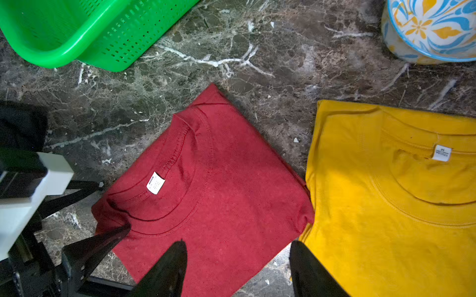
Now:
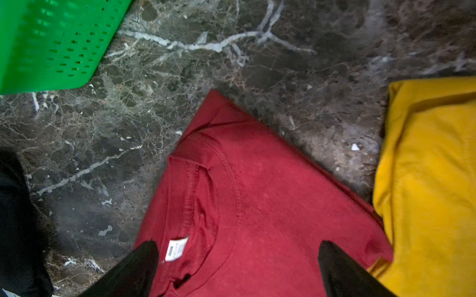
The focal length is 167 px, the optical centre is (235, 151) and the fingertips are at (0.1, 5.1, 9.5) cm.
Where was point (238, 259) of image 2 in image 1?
[201, 213]
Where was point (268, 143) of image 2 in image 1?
[240, 122]
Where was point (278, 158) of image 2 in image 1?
[245, 134]
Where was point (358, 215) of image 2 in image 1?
[293, 185]
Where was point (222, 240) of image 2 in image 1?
[192, 192]
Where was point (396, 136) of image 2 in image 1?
[318, 131]
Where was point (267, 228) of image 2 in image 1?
[228, 185]
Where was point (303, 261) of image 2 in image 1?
[250, 217]
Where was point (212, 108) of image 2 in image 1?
[208, 93]
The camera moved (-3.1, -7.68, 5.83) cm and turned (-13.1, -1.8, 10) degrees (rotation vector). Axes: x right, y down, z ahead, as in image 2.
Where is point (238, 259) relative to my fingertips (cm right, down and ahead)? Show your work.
In image 1: (201, 213)
Lens distortion: small
With the camera's turn undone = (201, 213) rotated by (13.1, 1.8, -10) degrees = (216, 176)
Shift in y = 176 - 259 = -83 px
Pixels from centre = 176 - 151 = 25 px
Depth = (focal length * move down - pixels from centre * move ahead) / shift = (167 * (-7.68) - 25 * 5.83) / (-83) = (-1282.56 - 145.75) / (-83) = -1428.31 / (-83) = 17.2 cm
Right of the camera ≈ 0.3 cm
Down from the camera ≈ 10.4 cm
Offset = (right, down, depth) - fingertips = (0.3, 10.4, 17.2) - (0.1, 5.1, 9.5) = (0.2, 5.3, 7.7) cm
Would closing now pinch that exact spot? no
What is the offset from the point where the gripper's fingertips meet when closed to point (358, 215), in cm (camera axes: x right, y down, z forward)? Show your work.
In image 1: (293, 185)
Lens distortion: small
With the camera's turn undone = (293, 185) rotated by (13.1, 1.8, -10) degrees = (300, 136)
Shift in y = 136 - 215 = -79 px
Pixels from centre = 136 - 151 = -15 px
Depth = (focal length * move down - pixels from centre * move ahead) / shift = (167 * (-7.68) - (-15) * 5.83) / (-79) = (-1282.56 - (-87.45)) / (-79) = -1195.11 / (-79) = 15.1 cm
Right of the camera ≈ 11.2 cm
Down from the camera ≈ 5.4 cm
Offset = (right, down, depth) - fingertips = (11.2, 5.4, 15.1) - (0.1, 5.1, 9.5) = (11.1, 0.3, 5.6) cm
Would closing now pinch that exact spot? no
